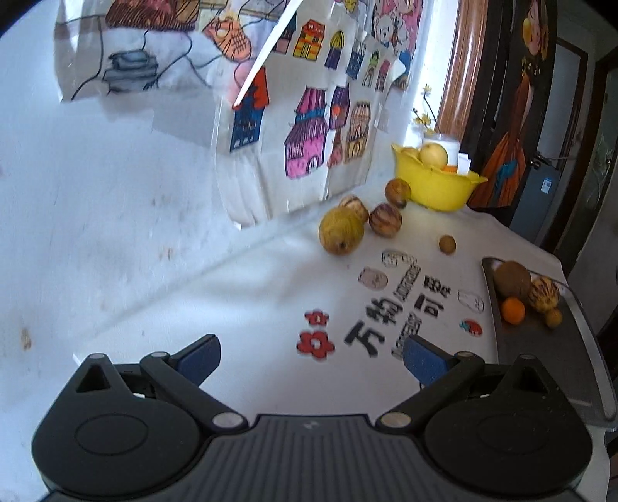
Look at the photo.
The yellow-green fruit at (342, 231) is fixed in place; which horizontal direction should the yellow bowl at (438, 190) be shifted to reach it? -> left
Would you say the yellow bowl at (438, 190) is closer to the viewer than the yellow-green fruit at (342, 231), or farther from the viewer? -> farther
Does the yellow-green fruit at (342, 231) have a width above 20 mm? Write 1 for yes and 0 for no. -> 1
